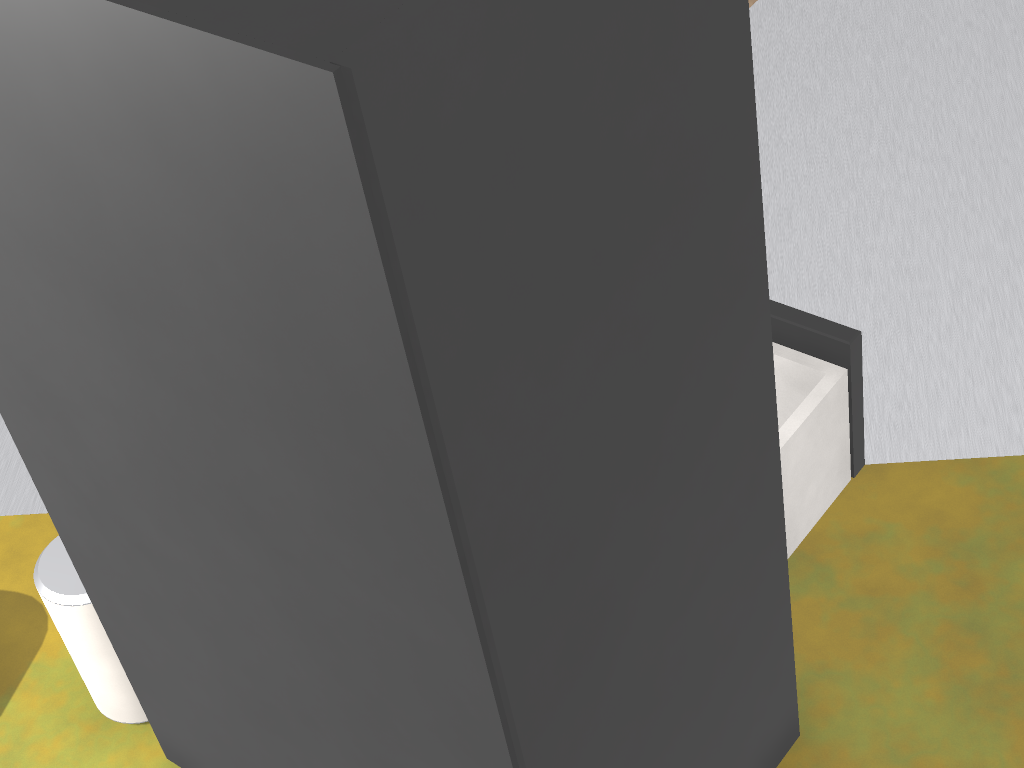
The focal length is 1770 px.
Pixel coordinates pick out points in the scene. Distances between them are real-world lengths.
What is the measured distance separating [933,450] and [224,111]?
1.74 meters

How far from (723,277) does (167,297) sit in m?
0.23

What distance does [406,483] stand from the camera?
0.65 meters

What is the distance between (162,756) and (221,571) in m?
0.30

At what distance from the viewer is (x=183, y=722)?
100.6 centimetres

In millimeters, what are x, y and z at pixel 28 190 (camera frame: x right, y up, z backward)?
(-191, 76, -697)

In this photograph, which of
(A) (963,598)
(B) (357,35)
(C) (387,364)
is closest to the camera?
(B) (357,35)

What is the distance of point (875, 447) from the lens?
2207 millimetres

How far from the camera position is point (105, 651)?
1.04 meters

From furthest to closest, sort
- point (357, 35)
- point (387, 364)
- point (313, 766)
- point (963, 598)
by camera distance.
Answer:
1. point (963, 598)
2. point (313, 766)
3. point (387, 364)
4. point (357, 35)

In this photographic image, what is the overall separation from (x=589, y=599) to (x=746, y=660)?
0.19 m

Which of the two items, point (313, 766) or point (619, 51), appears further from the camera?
point (313, 766)

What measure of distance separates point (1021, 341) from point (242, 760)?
1.58 meters

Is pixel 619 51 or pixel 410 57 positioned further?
pixel 619 51

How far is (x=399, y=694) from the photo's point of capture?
0.78 metres

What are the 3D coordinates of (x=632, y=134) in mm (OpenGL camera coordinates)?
(45, 93, -655)

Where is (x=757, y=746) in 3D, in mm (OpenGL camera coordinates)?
(134, -198, -967)

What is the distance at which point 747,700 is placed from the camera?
3.061 feet

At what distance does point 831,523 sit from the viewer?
112.9 centimetres

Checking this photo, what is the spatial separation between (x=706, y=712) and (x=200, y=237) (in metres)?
0.40

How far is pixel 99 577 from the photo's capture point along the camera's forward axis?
3.079 ft

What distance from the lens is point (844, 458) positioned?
97.0 centimetres

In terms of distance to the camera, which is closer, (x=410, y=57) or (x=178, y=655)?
(x=410, y=57)
